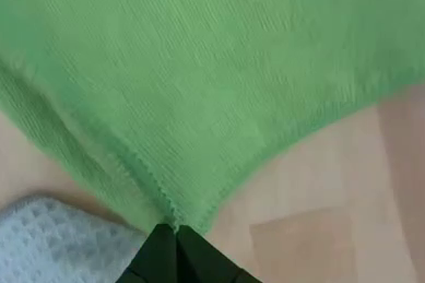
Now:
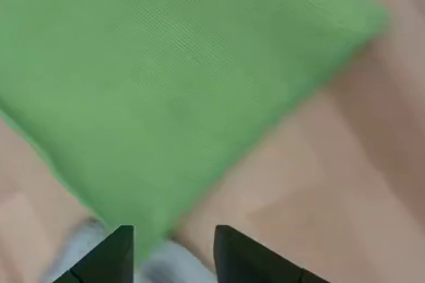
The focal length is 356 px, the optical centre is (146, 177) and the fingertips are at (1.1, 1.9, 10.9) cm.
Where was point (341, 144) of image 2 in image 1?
[372, 166]
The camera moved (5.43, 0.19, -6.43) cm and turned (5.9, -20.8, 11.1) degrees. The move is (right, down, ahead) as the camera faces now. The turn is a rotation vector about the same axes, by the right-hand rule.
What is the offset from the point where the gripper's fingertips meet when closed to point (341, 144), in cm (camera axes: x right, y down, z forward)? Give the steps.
Match in image 1: (372, 166)
Lens distortion: small
Without the rotation = (372, 166) rotated by (-5.9, 20.8, -11.1) degrees = (612, 129)
Shift in x = 612 − 341 = 271 px
Pixels from centre = 612 − 146 = 466 px
Depth = (focal length × move right − pixels from centre × move ahead) ÷ shift = (356 × 5.43 − 466 × (-6.43)) ÷ 271 = (1933.08 − (-2996.38)) ÷ 271 = 4929.46 ÷ 271 = 18.2 cm
Right of the camera = (x − centre x) × depth ÷ focal length = (341 − 146) × 18.2 ÷ 356 = 10.0 cm
Down from the camera = (y − centre y) × depth ÷ focal length = (144 − 177) × 18.2 ÷ 356 = -1.7 cm
Offset = (right, down, depth) − fingertips = (10.0, -1.7, 18.2) − (1.1, 1.9, 10.9) = (8.9, -3.6, 7.3) cm
Between the fingers? no
